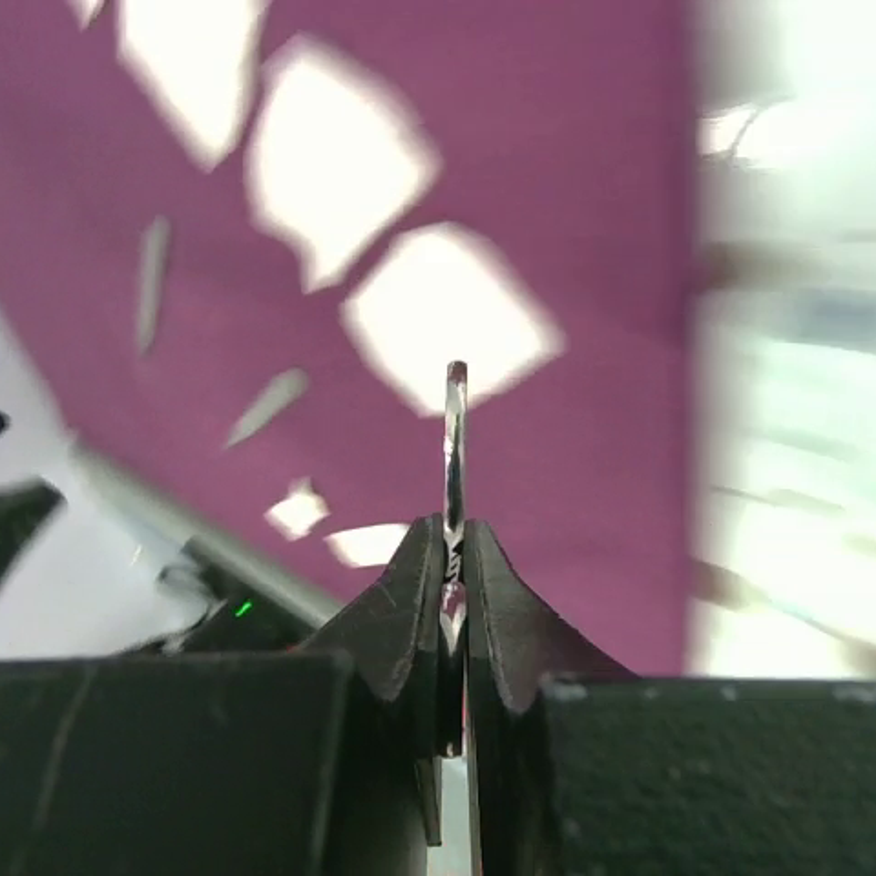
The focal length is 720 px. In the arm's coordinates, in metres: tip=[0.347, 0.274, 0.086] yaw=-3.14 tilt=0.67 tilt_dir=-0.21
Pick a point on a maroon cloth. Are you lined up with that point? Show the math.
Maroon cloth: at (553, 108)
Spot straight below the gripper: (616, 378)
Gap right in the image ≈ -0.023 m
Gap up in the image ≈ 0.064 m
Image right, in the arm's axes = (cos(yaw), sin(yaw)) = (cos(-3.14), sin(-3.14)) = (-1.000, -0.002)
Image up, in the arm's axes = (-sin(yaw), cos(yaw)) = (0.002, -1.000)
Move = gap right × image right + gap up × image up = -0.023 × (-1.000, -0.002) + 0.064 × (0.002, -1.000) = (0.023, -0.064) m
Goal = tip + move = (0.347, 0.274) + (0.023, -0.064) = (0.370, 0.210) m
Length of the move = √(0.023² + (-0.064)²) = 0.068 m
Lined up (within 0.02 m)? 0.068 ≥ 0.02, so no
